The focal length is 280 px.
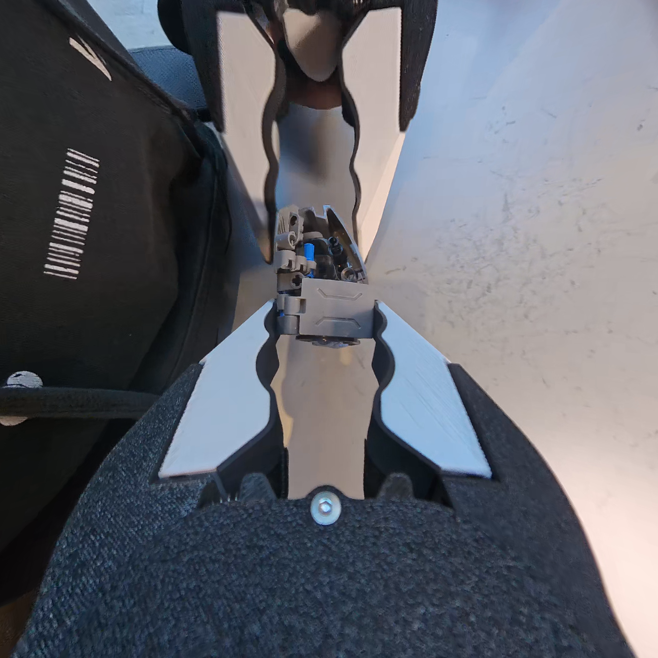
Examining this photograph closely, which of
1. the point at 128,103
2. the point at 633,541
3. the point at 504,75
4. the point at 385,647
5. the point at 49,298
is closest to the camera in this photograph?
the point at 385,647

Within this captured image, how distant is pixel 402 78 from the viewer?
117 mm

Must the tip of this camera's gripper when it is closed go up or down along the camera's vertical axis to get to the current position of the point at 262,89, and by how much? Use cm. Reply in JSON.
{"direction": "up", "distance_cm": 9.1}

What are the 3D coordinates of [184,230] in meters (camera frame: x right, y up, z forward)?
(-0.089, 0.061, 0.170)

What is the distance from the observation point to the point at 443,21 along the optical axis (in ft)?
0.755

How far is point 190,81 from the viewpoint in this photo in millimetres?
302

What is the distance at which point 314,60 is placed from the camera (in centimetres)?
14.1

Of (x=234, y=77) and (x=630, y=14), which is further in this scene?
(x=630, y=14)

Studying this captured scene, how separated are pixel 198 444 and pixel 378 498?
0.043 m

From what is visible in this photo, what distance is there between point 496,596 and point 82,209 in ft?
0.577

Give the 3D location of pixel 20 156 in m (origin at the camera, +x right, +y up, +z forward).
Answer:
(-0.114, 0.064, 0.102)

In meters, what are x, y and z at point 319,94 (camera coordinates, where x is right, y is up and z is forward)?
(-0.006, 0.138, 0.162)

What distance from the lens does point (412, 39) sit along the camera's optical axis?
0.367 ft

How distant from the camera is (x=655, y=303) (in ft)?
0.619

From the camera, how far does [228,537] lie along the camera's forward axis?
1.87 inches

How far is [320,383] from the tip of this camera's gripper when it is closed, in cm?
6.6

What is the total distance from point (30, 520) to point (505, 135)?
0.375 meters

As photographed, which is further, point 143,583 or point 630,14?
point 630,14

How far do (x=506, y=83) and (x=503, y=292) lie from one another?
17.2 centimetres

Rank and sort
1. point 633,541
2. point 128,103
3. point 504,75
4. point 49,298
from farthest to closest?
point 504,75 → point 633,541 → point 128,103 → point 49,298

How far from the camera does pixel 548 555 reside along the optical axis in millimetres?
49

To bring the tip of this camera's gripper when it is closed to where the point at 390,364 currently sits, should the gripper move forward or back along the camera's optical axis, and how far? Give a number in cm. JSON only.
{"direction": "back", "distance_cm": 5.9}

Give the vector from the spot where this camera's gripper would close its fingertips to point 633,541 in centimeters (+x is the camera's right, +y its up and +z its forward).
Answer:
(18.6, -14.4, 1.6)

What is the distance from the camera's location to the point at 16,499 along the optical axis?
0.385ft

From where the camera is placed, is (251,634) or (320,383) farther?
(320,383)

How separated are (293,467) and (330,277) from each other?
13.0cm

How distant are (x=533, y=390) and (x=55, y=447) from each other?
264mm
